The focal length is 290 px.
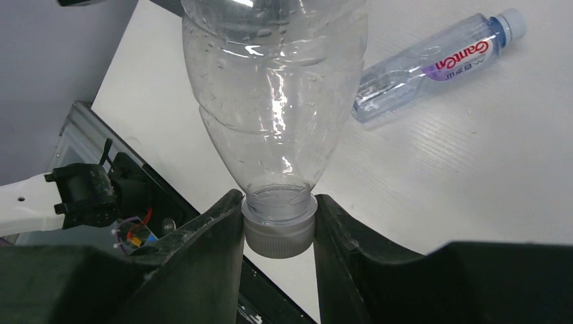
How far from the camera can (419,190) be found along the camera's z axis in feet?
1.115

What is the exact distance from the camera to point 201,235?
8.6 cm

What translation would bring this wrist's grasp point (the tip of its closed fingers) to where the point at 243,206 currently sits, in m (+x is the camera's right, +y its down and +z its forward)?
(-0.015, 0.001, -0.025)

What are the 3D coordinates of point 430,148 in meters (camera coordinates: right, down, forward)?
(0.170, -0.014, 0.337)

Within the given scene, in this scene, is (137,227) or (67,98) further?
(67,98)

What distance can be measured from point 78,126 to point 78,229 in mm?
218

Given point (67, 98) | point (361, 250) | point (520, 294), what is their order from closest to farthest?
1. point (520, 294)
2. point (361, 250)
3. point (67, 98)

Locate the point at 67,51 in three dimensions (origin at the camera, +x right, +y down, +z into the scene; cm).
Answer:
(-42.4, -21.3, 56.3)

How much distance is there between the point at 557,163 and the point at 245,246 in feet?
1.257

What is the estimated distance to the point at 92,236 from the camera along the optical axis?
58.6 centimetres

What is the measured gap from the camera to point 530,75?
300 millimetres

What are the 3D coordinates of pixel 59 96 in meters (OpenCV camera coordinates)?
(-0.471, -0.134, 0.603)

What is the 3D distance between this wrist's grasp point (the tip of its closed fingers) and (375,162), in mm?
243

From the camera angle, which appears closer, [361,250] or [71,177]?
[361,250]

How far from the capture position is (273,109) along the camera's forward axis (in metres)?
0.116

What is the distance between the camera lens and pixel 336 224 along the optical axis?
97mm

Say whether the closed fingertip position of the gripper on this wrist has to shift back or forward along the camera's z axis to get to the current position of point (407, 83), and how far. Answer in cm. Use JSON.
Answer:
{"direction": "forward", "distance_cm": 16.5}

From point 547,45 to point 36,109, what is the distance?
2.719 ft

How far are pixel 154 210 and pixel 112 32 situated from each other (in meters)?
0.384

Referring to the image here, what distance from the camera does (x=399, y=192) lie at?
349 mm

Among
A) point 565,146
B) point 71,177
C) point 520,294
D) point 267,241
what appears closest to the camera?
point 520,294

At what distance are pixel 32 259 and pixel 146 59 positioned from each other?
59.7 cm

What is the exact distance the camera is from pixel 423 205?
1.106ft

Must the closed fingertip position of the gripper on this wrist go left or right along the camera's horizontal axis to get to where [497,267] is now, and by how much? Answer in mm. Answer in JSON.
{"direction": "right", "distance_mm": 26}

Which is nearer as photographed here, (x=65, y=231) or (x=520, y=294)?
(x=520, y=294)

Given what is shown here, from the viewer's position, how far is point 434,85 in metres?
0.305

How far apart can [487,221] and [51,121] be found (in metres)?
0.800
